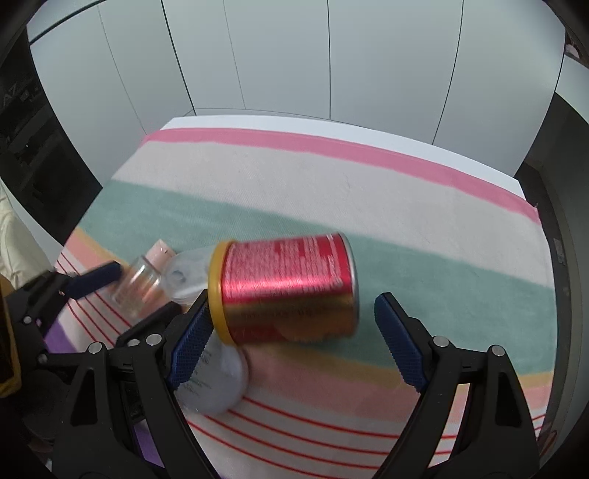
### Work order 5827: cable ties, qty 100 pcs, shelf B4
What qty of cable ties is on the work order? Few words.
100 pcs

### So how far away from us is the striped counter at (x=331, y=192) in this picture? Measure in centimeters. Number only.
18.4

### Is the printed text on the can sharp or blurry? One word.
Blurry

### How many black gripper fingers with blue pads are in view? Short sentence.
There are two gripper fingers with blue pads.

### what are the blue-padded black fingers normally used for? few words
Gripping and picking up objects

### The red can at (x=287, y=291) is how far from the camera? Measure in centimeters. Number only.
8.7

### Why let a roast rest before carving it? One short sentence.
Resting helps the meat hold on to its juices when it's cut.

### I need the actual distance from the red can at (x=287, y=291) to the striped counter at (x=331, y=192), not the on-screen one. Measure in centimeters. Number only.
11.7

